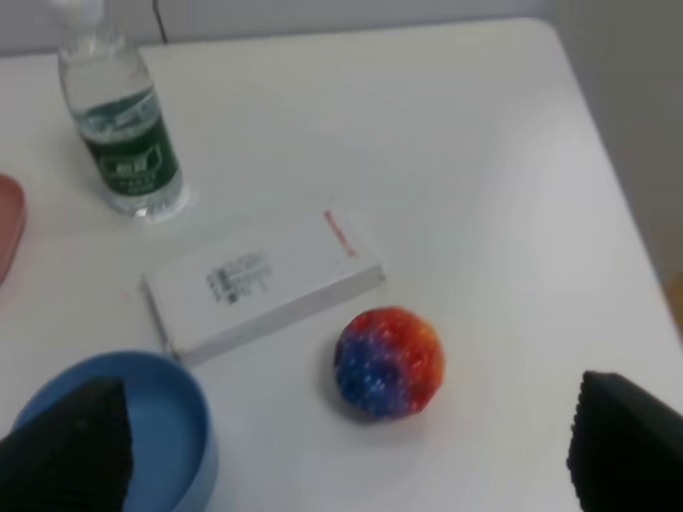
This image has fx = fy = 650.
estimated depth of the ball ... 377mm.
width (the ball) ... 67mm.
